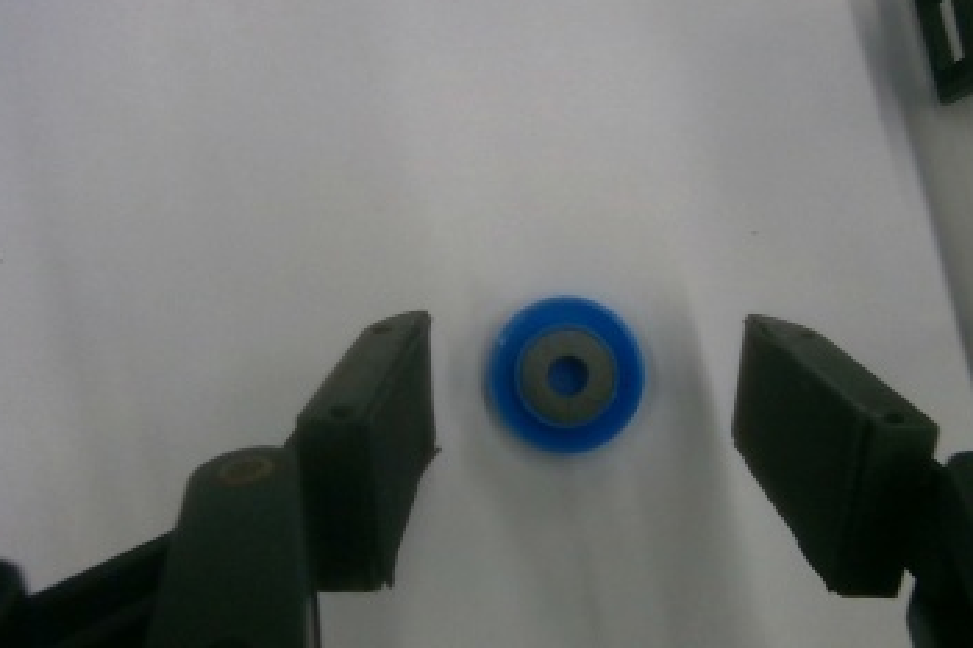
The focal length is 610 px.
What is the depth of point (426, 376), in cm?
9.4
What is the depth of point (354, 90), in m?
0.122
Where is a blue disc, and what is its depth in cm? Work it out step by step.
Position in the image: (568, 418)
Opposite edges: (490, 375), (643, 375)
Size in pixels = 643 - 490 = 153 px
True size ≈ 2.9 cm
Distance from the camera = focal length × true size / size in pixels = 610 × 2.9 / 153 = 11.6 cm
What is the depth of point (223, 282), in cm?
11.9
